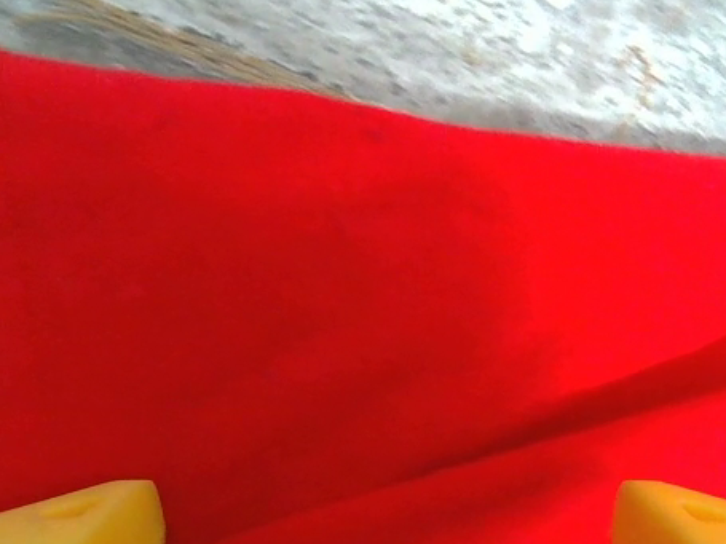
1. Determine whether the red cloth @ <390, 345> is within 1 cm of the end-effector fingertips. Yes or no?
no
